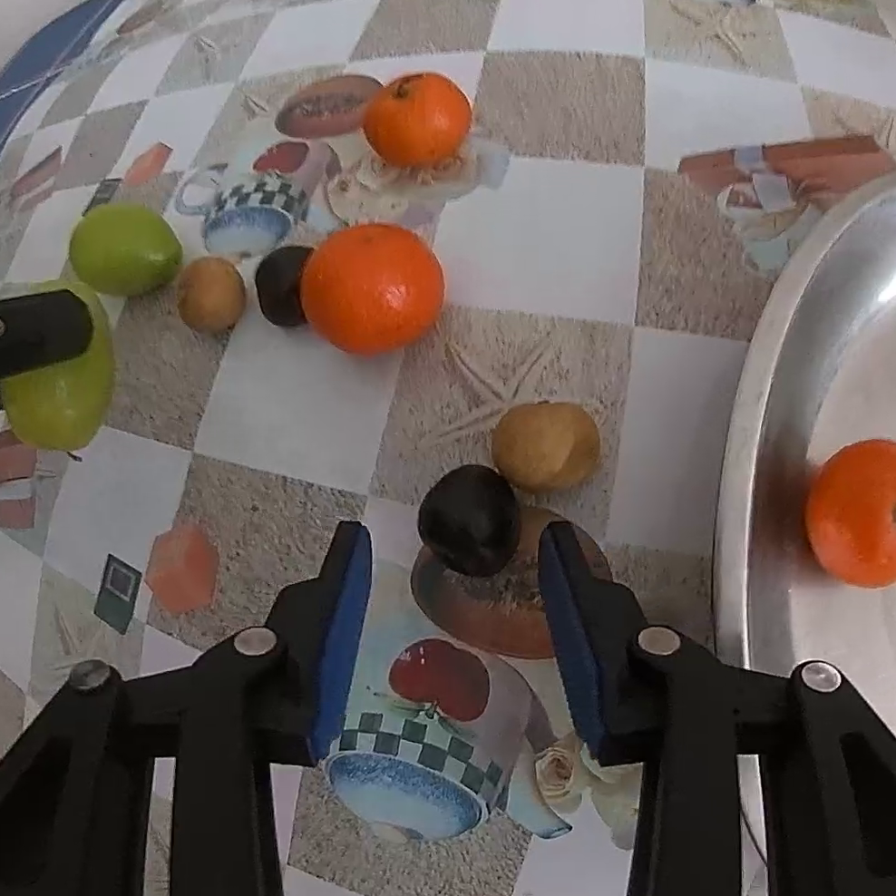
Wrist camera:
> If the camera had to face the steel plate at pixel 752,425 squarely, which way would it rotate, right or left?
Right.
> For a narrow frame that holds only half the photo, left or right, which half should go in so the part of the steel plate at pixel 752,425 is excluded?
Left.
